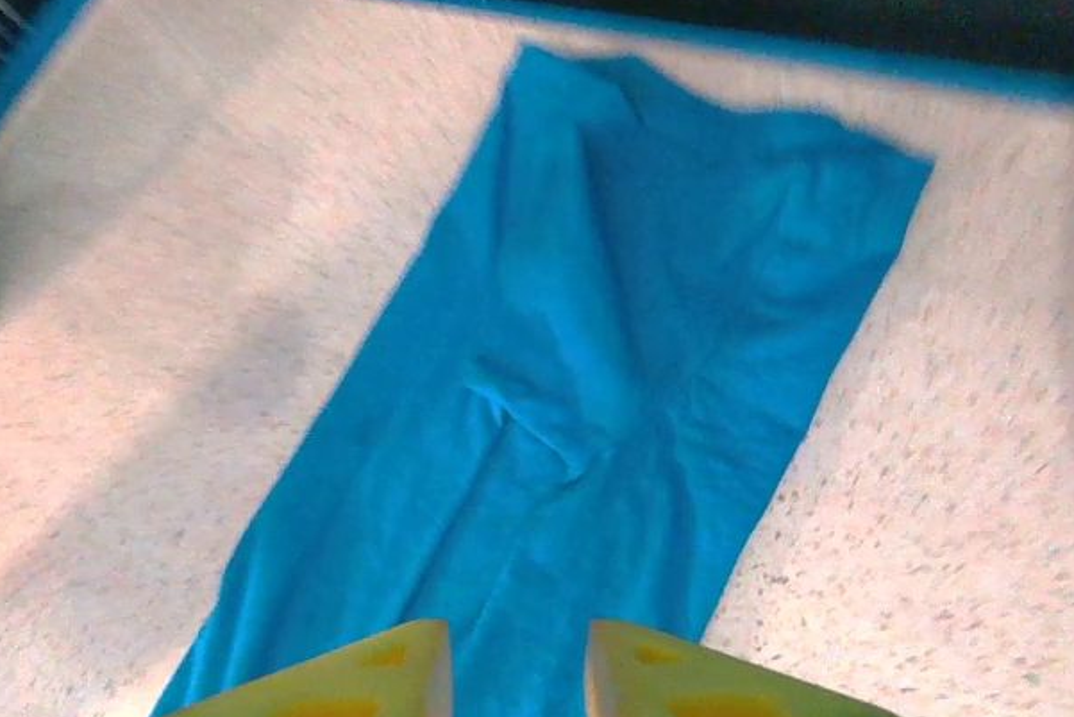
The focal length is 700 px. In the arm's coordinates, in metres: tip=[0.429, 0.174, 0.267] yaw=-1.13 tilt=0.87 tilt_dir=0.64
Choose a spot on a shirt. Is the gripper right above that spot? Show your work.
Shirt: pixel (613, 353)
Spot straight below the gripper: (648, 674)
Offset right in the picture ≈ -0.003 m
Offset up in the picture ≈ 0.152 m
Picture right, in the arm's axes = (cos(yaw), sin(yaw)) = (cos(-1.13), sin(-1.13)) = (0.427, -0.904)
Picture up, in the arm's axes = (-sin(yaw), cos(yaw)) = (0.904, 0.427)
Move = offset right × picture right + offset up × picture up = -0.003 × (0.427, -0.904) + 0.152 × (0.904, 0.427) = (0.136, 0.068) m
Goal = tip + move = (0.429, 0.174) + (0.136, 0.068) = (0.565, 0.242) m
Distance to move = √(0.136² + 0.068²) = 0.152 m
Lined up (within 0.02 m)? 0.152 ≥ 0.02, so no
